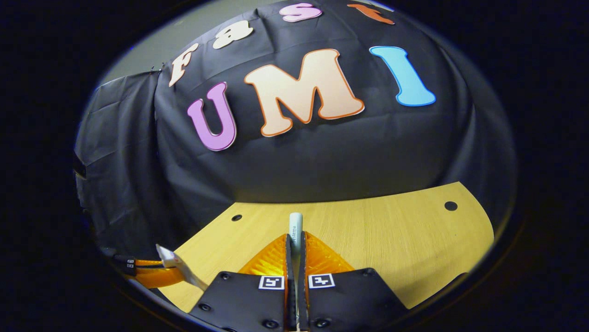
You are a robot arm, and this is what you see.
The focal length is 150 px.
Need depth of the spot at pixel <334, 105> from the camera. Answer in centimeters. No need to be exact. 44
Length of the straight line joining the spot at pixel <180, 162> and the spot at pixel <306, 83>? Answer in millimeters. 722
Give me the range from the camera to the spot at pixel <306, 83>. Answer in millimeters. 445
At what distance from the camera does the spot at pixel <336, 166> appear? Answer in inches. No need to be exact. 20
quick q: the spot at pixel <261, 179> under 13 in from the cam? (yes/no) No.
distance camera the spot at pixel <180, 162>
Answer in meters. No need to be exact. 0.61
